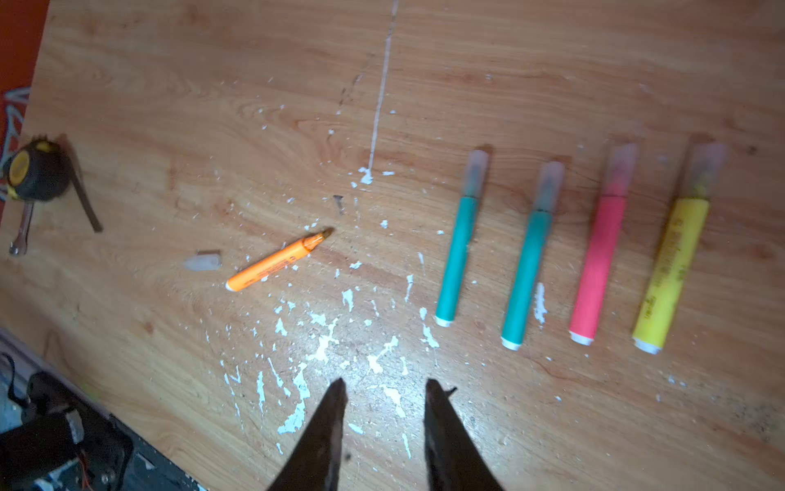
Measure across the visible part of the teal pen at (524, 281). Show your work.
Actual size ≈ 13.4 cm
Edge pixels: (508, 348), (555, 162)
Size in the image = √((555 - 508)² + (348 - 162)²) = 192 px
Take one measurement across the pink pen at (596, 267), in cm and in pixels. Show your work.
Actual size ≈ 13.6 cm
Edge pixels: (579, 343), (626, 143)
Size in the image = √((626 - 579)² + (343 - 143)²) = 205 px
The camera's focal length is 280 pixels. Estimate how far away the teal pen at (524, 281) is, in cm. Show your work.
Distance = focal length × actual size / size in the image = 280 × 13.4 / 192 = 19.5 cm
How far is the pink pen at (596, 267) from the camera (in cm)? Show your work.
Distance = focal length × actual size / size in the image = 280 × 13.6 / 205 = 18.6 cm
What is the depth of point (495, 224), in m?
0.224
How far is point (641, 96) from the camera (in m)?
0.199
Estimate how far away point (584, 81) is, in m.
0.209
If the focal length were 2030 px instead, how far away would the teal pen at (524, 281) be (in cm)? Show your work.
Distance = focal length × actual size / size in the image = 2030 × 13.4 / 192 = 141.7 cm
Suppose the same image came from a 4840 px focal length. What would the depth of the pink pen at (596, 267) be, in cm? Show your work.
Distance = focal length × actual size / size in the image = 4840 × 13.6 / 205 = 321.1 cm
